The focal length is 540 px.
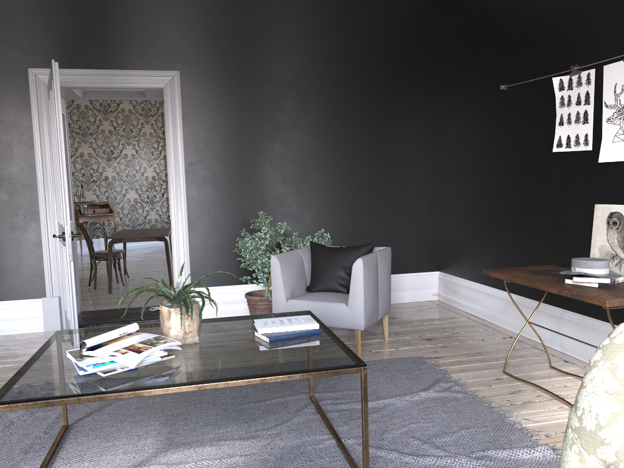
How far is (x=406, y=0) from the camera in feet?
19.3

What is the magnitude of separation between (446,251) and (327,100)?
2116 mm

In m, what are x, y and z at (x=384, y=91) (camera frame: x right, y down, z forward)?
(0.79, -1.68, 5.90)

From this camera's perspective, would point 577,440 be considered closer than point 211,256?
Yes

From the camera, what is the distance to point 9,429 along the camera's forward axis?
3048mm

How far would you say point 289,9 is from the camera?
220 inches

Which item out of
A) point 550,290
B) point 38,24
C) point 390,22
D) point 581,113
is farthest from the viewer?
point 390,22

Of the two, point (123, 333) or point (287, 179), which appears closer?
point (123, 333)

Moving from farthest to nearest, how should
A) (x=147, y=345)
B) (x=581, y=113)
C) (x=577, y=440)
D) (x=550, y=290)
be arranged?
1. (x=581, y=113)
2. (x=550, y=290)
3. (x=147, y=345)
4. (x=577, y=440)

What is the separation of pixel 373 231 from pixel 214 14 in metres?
2.80

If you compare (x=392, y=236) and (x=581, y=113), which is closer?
(x=581, y=113)

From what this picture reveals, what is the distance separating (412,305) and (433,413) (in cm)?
293

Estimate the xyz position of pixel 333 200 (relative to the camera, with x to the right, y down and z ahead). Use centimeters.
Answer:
(23, -49, 589)

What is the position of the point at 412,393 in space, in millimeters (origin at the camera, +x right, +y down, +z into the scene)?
(622, 920, 3332)

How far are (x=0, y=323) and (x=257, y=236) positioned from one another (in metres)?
2.69

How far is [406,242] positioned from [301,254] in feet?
6.38

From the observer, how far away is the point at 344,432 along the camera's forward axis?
2883 millimetres

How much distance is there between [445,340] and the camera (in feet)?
15.0

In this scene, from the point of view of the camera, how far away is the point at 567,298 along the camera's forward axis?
412cm

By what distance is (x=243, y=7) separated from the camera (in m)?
5.50

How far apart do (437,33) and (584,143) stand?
2711 mm

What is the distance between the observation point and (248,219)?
570 centimetres

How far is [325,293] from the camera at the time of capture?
4317 millimetres
